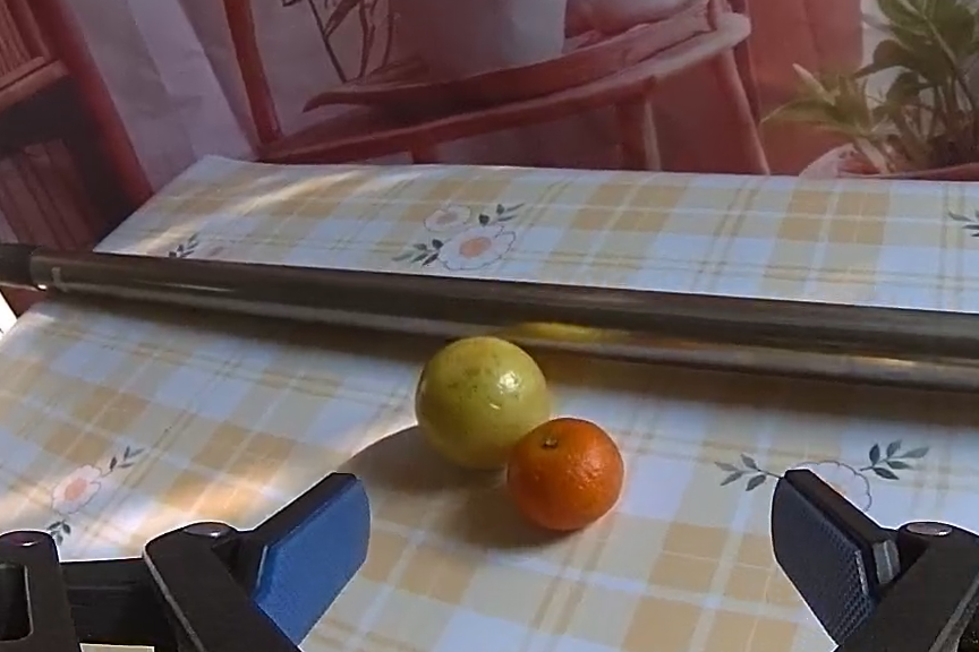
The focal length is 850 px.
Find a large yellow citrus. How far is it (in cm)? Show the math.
Pixel: (479, 396)
Edges: (433, 445), (525, 353)
Apparent size = sqrt((525 - 433)^2 + (445 - 353)^2) = 130 px
Real size ≈ 4.6 cm
Depth = focal length * real size / apparent size = 850 * 4.6 / 130 = 30.1 cm
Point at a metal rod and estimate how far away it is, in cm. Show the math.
Pixel: (706, 331)
Edges: (736, 370), (741, 297)
Apparent size = sqrt((741 - 736)^2 + (370 - 297)^2) = 73 px
Real size ≈ 2.7 cm
Depth = focal length * real size / apparent size = 850 * 2.7 / 73 = 31.4 cm
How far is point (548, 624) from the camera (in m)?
0.246
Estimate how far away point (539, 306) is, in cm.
33.2
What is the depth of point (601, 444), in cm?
26.7
